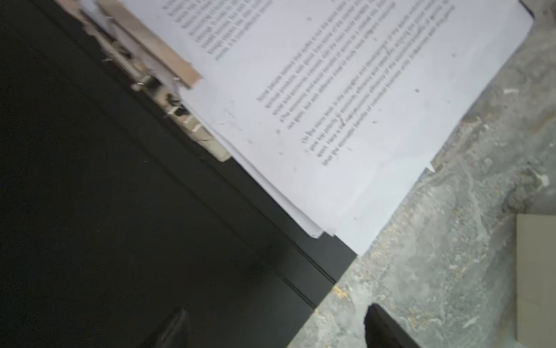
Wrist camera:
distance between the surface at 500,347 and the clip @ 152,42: 11.5 inches.
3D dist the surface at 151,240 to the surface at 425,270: 7.3 inches.
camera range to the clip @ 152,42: 5.2 inches.
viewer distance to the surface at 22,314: 5.3 inches.
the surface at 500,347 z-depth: 6.3 inches.
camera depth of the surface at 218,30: 6.1 inches.
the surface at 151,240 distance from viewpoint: 5.7 inches.
